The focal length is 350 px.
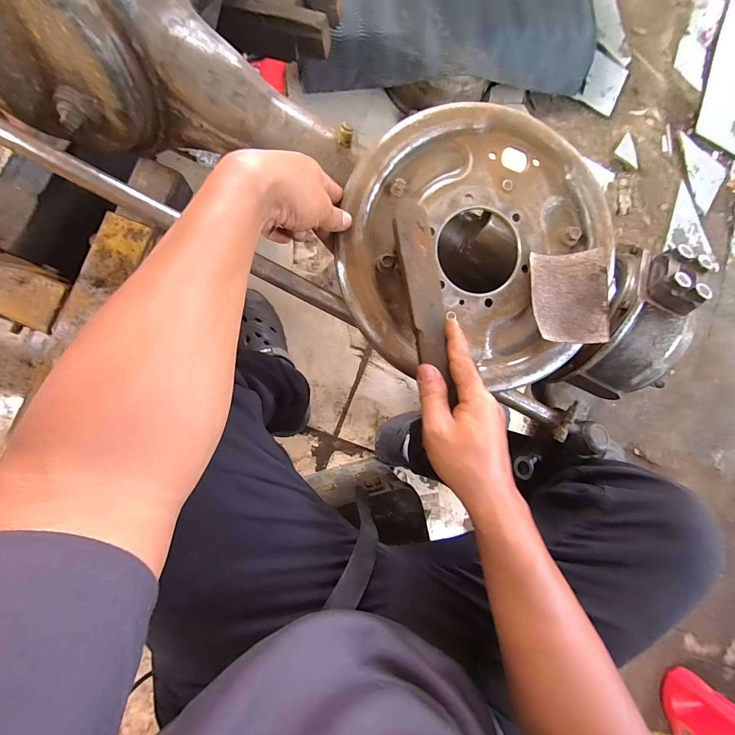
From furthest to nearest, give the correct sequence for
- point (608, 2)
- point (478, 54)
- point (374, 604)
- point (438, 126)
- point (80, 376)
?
point (608, 2), point (478, 54), point (438, 126), point (374, 604), point (80, 376)

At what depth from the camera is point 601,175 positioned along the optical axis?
2.702 feet

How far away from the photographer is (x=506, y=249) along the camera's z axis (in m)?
0.40

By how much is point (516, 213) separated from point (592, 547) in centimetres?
35.0

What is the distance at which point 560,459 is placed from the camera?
1.418 ft

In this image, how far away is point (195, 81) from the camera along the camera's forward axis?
13.91 inches

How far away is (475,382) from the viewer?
11.68 inches

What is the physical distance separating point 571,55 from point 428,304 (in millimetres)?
767

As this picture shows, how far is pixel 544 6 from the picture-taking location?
66.3 centimetres

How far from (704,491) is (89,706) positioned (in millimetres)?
1146

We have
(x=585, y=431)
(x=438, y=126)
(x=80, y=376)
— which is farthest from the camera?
(x=585, y=431)

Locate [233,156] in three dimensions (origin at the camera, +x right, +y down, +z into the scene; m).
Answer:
(-0.093, -0.147, 0.247)

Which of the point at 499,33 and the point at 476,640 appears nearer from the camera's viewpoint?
the point at 476,640

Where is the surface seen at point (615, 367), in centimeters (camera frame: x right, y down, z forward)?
(29.7, 0.0, 42.4)

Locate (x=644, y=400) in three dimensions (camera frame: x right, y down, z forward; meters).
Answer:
(0.619, 0.074, 0.793)

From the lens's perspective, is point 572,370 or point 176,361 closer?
point 176,361

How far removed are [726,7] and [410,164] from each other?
121.0 cm

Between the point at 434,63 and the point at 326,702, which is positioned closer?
the point at 326,702

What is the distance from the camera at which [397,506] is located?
50.9 cm

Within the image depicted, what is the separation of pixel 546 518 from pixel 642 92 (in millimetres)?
1053

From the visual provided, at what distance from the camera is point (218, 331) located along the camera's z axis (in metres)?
0.22

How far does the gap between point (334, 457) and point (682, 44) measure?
1315mm

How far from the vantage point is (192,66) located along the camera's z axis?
13.63 inches
